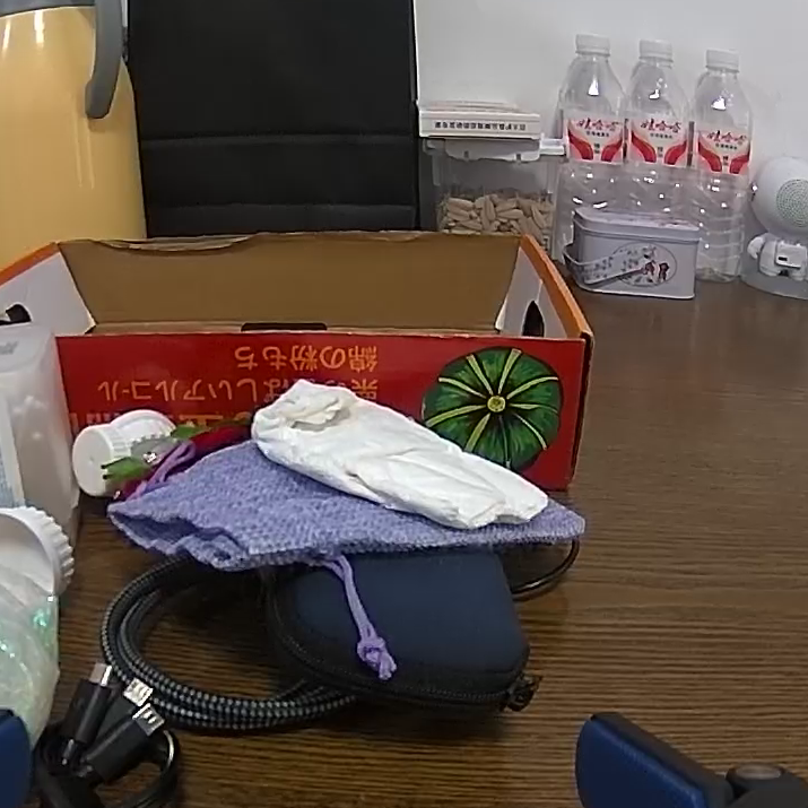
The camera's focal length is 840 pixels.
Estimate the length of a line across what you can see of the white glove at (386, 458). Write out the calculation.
Real span ≈ 9.6 cm
Edges: (267, 406), (528, 520)
Apparent span = sqrt((528 - 267)^2 + (520 - 406)^2) = 285 px
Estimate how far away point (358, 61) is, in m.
0.62
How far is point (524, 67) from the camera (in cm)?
69.7
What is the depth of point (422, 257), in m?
0.53
